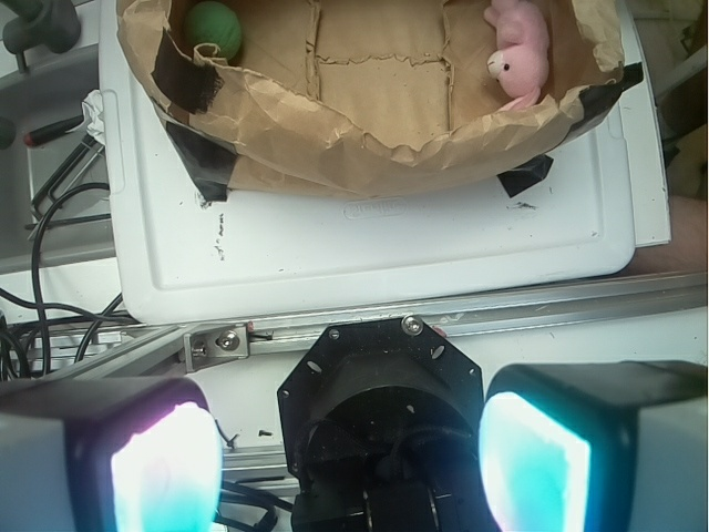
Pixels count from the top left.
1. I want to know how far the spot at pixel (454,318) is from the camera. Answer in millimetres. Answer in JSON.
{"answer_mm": 282}
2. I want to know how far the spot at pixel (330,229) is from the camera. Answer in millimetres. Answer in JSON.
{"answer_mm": 284}
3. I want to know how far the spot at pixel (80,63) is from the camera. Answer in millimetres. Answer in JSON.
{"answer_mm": 291}
